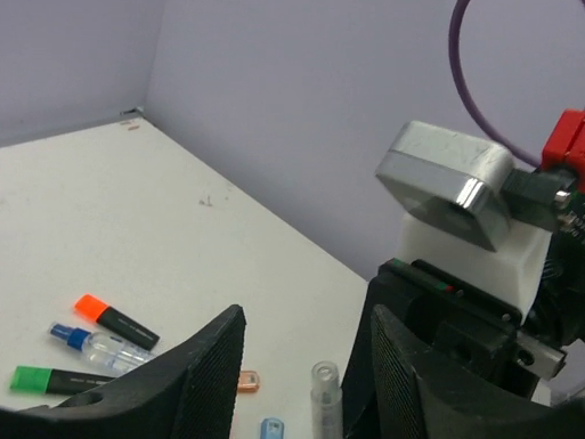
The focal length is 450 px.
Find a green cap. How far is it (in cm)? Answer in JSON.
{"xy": [30, 379], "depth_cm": 45.0}
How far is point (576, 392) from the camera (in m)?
0.783
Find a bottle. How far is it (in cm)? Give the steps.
Position in the image: (106, 350)
Opposite edges: (92, 363), (105, 334)
Span in pixels = √((105 − 92)² + (363 − 334)²) = 32 px
True span ≈ 3.8 cm
Depth = focal length × true span ÷ span in pixels = 450 × 3.8 ÷ 32 = 53.4 cm
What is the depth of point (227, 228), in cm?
77.8
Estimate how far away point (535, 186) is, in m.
0.132
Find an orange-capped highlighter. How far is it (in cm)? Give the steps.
Position in the image: (90, 307)
Opposite edges: (78, 300), (154, 344)
Span in pixels = √((154 − 78)² + (344 − 300)²) = 88 px
True span ≈ 10.6 cm
Depth = focal length × true span ÷ span in pixels = 450 × 10.6 ÷ 88 = 54.2 cm
